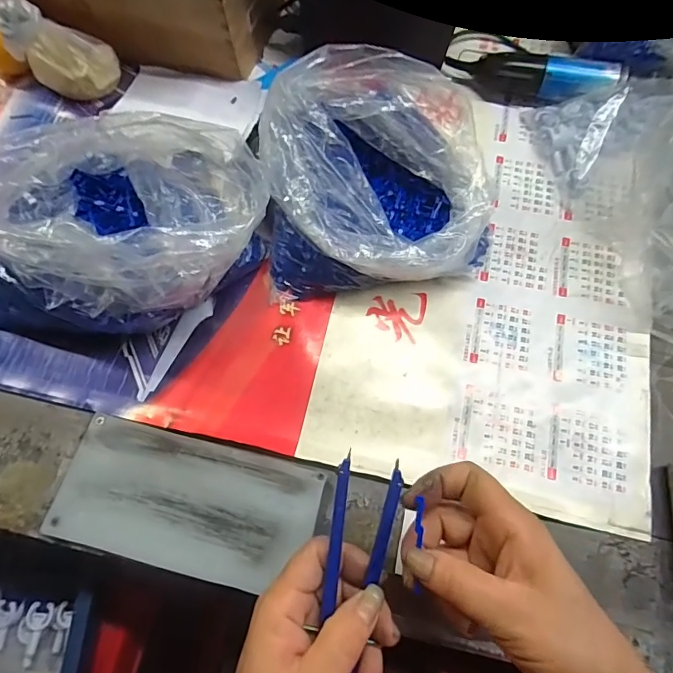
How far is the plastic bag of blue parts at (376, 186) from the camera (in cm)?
38.6
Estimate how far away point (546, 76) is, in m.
0.45
